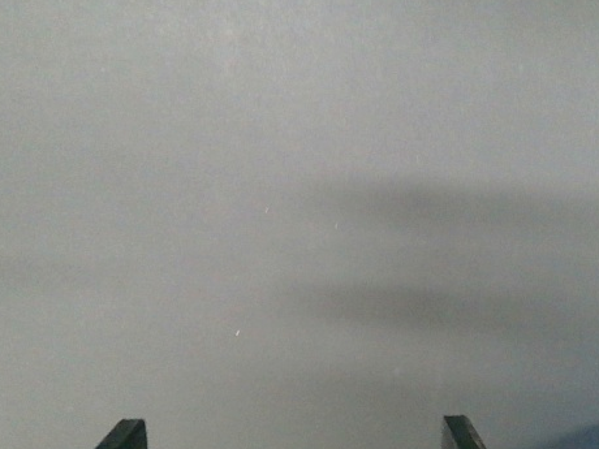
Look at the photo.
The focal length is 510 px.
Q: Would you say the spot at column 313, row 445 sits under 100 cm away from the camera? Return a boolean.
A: true
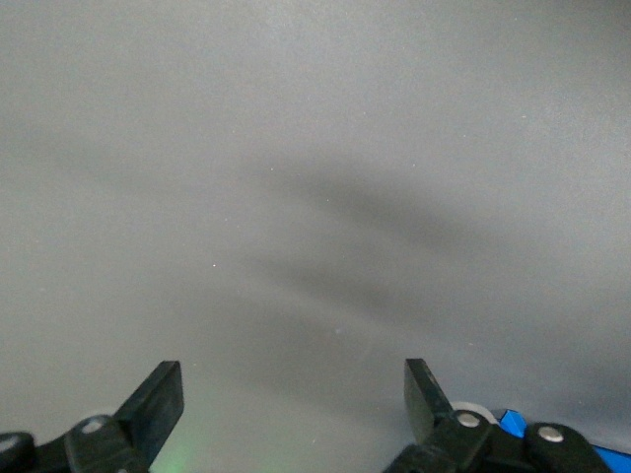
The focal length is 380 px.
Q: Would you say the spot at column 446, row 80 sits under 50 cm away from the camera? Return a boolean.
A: true
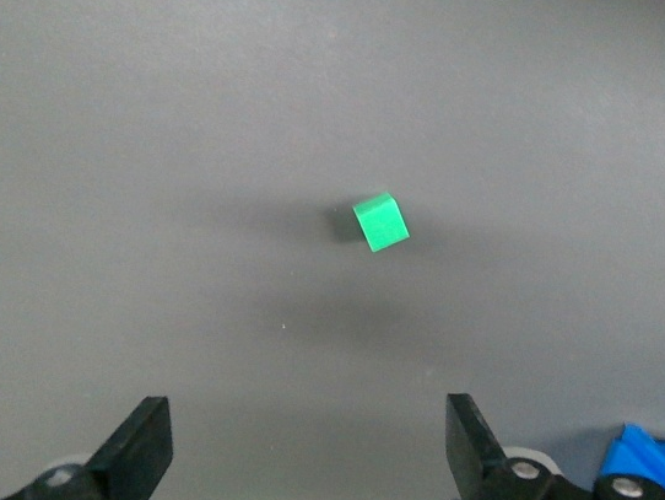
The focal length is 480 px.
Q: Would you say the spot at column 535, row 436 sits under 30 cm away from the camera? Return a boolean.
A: false
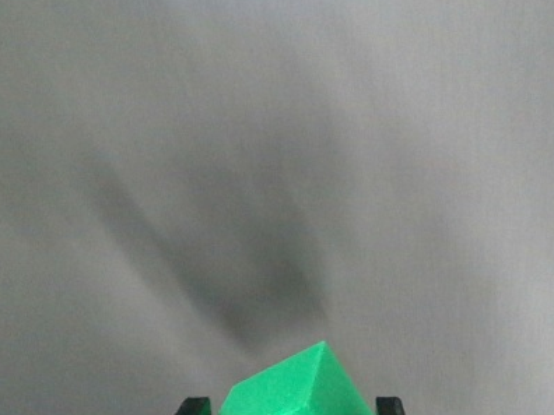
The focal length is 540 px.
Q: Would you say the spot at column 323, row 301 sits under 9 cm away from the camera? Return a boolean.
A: false
